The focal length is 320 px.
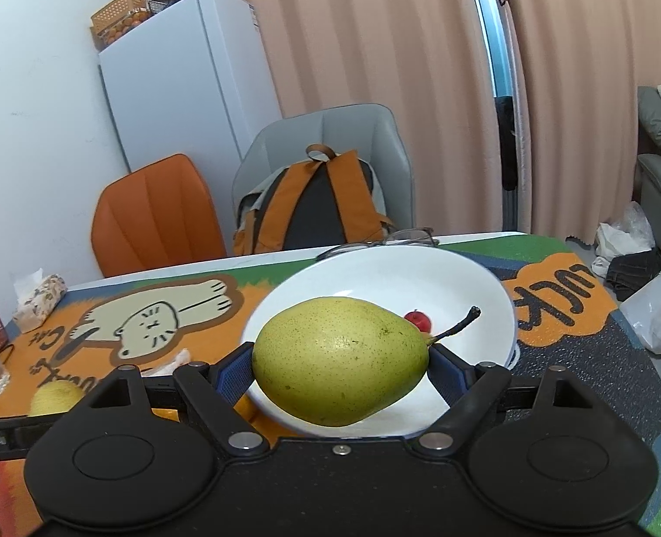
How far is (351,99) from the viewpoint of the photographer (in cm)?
125.5

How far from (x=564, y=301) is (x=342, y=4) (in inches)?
54.73

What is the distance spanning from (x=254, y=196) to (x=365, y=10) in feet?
3.219

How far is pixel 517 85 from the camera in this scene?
1046 mm

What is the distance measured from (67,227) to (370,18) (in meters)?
1.375

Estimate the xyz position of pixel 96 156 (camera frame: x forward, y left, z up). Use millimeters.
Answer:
(904, 860, 407)

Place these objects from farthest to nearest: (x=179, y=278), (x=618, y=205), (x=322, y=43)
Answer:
(x=618, y=205), (x=322, y=43), (x=179, y=278)

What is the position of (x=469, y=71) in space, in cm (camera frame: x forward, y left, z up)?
(108.6, -57.5, 82.9)

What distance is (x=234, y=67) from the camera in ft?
2.820

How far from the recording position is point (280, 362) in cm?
11.3

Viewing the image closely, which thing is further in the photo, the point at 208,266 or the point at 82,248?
the point at 82,248

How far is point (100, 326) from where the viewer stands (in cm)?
39.3

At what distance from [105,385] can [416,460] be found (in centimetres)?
8.4

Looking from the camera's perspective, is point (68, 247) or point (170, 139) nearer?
point (68, 247)

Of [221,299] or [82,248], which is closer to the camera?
[221,299]

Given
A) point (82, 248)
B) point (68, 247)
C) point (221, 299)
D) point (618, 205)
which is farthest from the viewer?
point (618, 205)

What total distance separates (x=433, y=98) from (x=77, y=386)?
144.7 cm

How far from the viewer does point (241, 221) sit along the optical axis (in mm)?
778

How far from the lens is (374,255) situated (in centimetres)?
31.1

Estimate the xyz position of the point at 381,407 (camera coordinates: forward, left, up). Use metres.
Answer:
(0.115, -0.019, -0.053)

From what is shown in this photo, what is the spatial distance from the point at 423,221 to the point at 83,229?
1.414m

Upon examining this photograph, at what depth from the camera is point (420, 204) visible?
1.437 m

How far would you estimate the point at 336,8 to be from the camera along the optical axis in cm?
104.0
